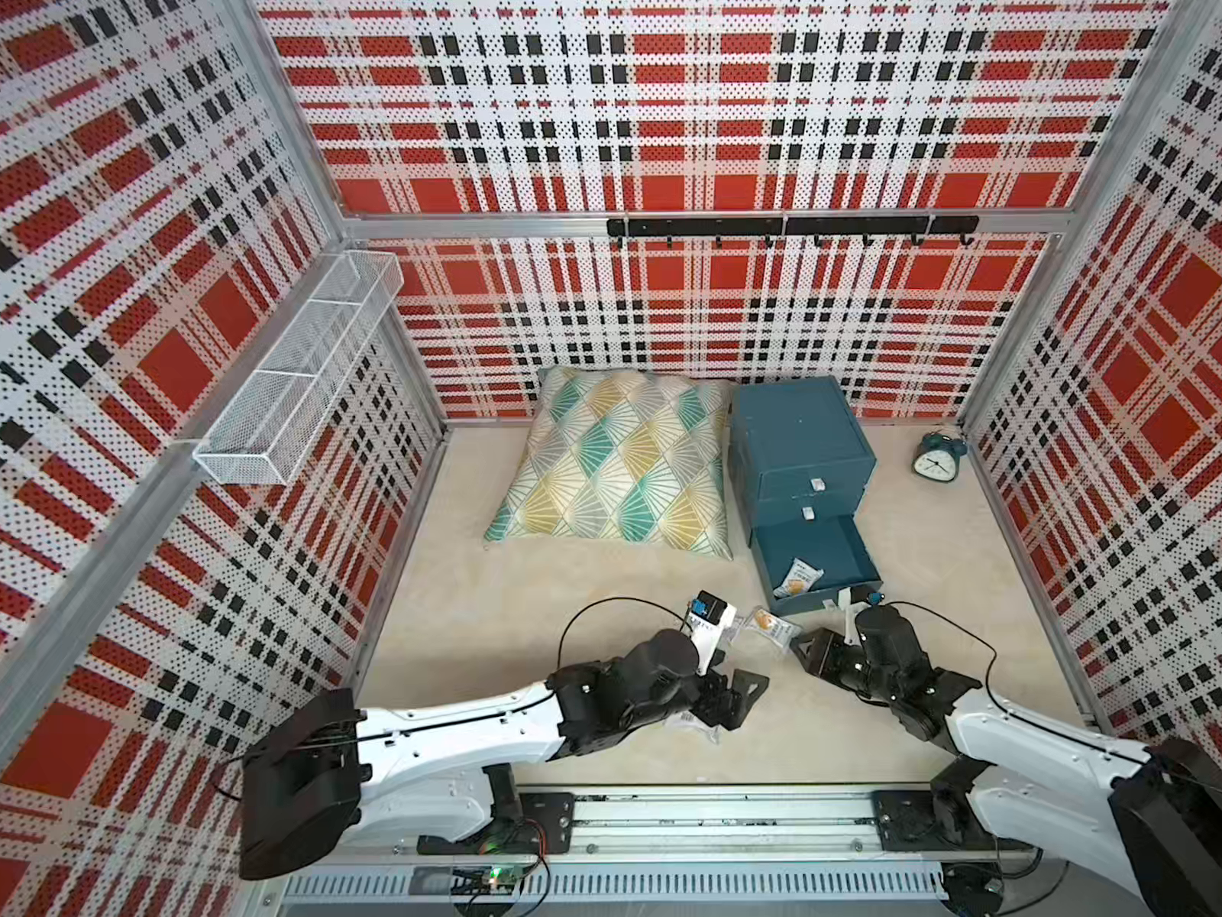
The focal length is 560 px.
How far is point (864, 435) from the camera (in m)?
0.915
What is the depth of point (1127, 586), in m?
0.840
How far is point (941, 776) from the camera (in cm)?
67.6
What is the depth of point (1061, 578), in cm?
99.4
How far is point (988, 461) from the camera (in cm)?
122.5
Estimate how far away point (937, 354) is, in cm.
116.0
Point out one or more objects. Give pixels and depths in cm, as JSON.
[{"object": "teal alarm clock", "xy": [938, 456], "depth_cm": 109.8}, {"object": "aluminium base rail", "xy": [800, 852], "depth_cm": 73.2}, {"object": "patterned green yellow pillow", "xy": [615, 456], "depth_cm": 96.2}]
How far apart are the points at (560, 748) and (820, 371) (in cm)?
93.2
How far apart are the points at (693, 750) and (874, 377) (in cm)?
84.0
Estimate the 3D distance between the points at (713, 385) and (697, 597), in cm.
55.8
